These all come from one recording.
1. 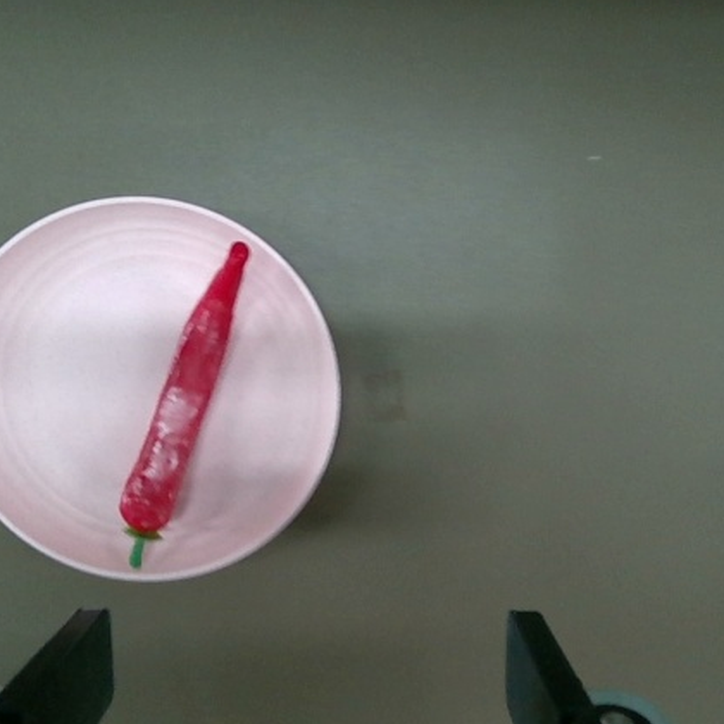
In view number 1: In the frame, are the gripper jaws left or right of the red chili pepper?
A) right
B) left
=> A)
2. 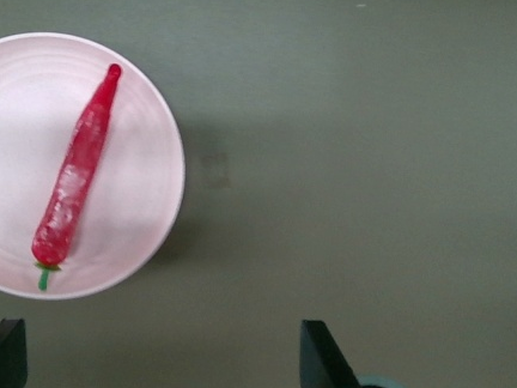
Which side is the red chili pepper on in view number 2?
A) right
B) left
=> B)
